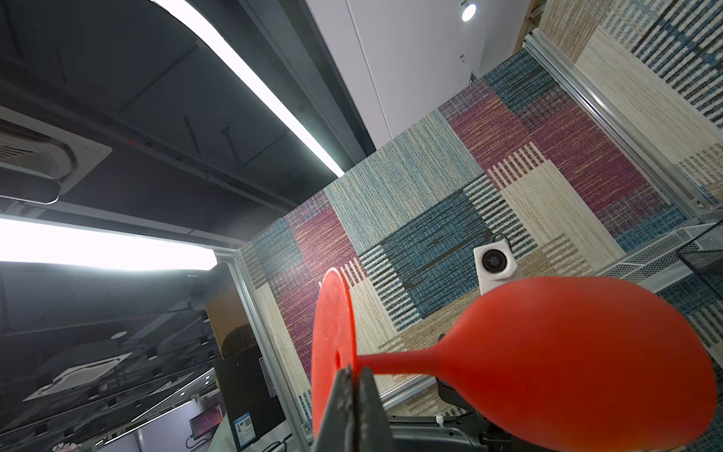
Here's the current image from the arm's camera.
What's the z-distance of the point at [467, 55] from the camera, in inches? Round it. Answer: 105 inches from the camera.
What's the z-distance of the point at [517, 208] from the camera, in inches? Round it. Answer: 29 inches from the camera.
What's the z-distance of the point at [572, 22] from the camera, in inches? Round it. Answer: 26 inches from the camera.
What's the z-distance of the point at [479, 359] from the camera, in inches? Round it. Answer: 4 inches from the camera.
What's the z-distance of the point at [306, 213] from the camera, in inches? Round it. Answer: 34 inches from the camera.
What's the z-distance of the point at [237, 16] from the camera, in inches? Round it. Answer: 82 inches from the camera.
